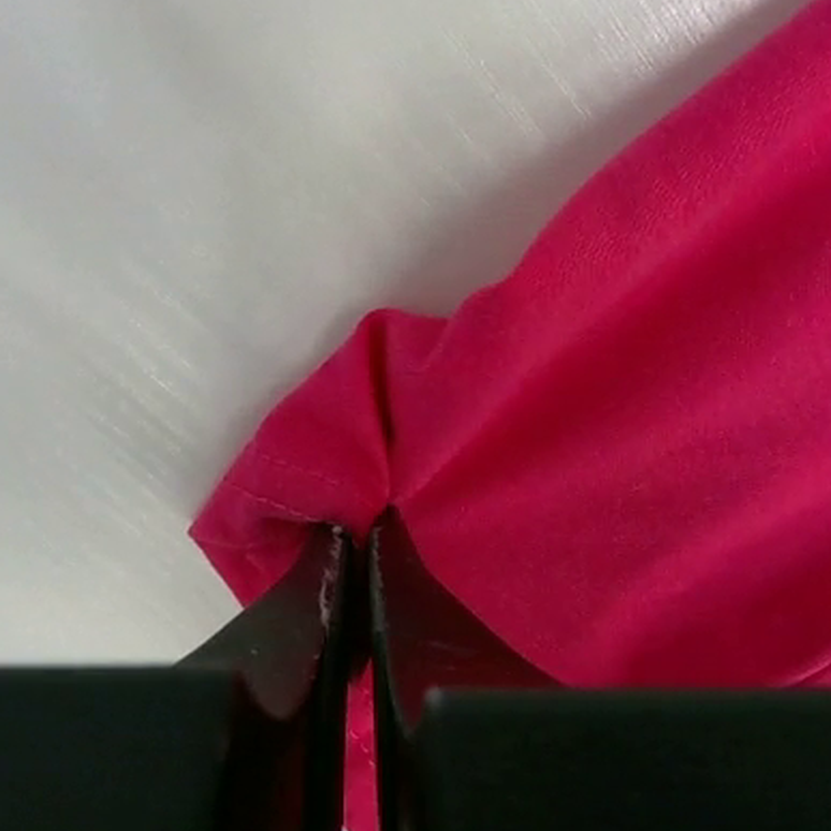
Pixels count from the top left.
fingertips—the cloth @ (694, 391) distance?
6 centimeters
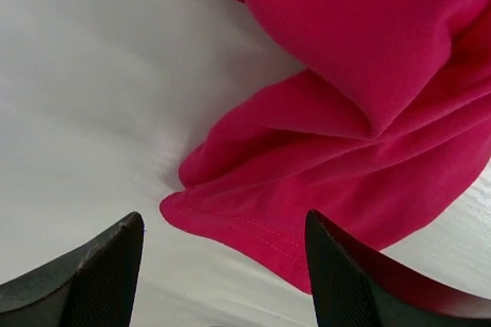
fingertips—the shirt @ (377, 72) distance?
7 centimeters
